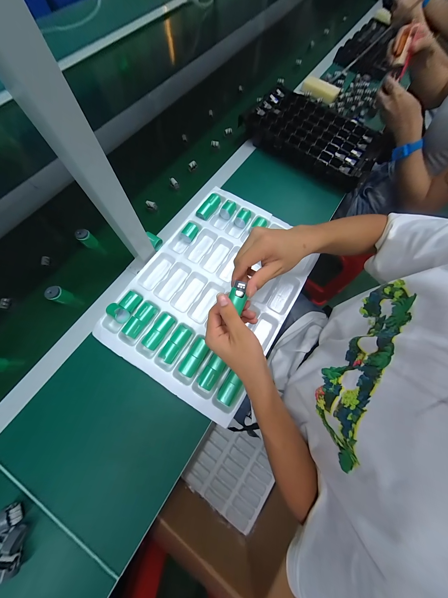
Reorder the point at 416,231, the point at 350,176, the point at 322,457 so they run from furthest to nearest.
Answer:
the point at 350,176 → the point at 416,231 → the point at 322,457

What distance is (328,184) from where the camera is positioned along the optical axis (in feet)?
1.776

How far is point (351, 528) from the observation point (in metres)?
0.204

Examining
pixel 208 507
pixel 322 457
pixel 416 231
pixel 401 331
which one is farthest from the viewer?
pixel 208 507

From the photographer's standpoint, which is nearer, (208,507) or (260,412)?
(260,412)

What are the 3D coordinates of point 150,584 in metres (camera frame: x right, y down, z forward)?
(-0.213, 0.827, 0.560)

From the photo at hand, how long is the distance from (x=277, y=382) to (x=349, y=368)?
0.683 feet

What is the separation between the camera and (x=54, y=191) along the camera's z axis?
1.628 ft

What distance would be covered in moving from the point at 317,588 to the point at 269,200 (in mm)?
759

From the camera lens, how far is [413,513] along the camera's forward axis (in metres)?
0.154

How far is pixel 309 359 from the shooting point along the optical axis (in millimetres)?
364

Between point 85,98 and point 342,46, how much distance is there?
5.857ft

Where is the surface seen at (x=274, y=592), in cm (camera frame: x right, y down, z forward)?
(14.7, 85.8, 56.4)

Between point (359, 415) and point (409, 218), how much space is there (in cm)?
36.1

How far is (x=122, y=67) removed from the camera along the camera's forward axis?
51.52 inches

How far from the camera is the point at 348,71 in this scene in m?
0.689

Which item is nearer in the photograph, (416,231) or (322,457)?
(322,457)

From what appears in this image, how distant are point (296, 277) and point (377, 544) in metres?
0.383

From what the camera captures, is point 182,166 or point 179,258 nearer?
point 179,258

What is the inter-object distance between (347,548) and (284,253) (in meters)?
0.341

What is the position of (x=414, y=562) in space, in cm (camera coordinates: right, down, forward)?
(14.5, 20.0, 14.6)

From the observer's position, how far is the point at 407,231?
329mm

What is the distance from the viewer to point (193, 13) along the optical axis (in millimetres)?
946
